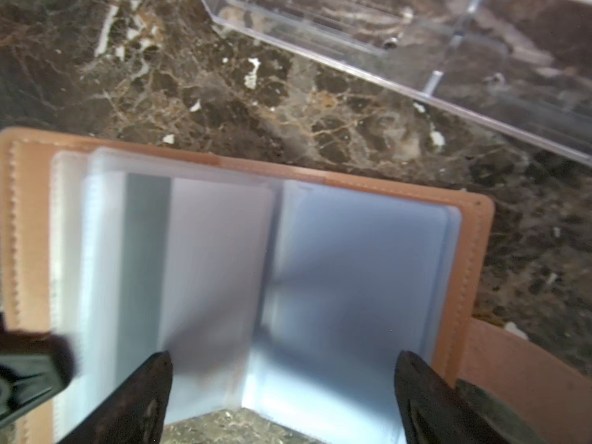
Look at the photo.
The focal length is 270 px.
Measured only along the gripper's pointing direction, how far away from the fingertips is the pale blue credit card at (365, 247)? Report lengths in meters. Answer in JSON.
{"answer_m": 0.025}
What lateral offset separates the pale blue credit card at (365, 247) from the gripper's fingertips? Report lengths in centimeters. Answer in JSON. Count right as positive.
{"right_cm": 3.4}
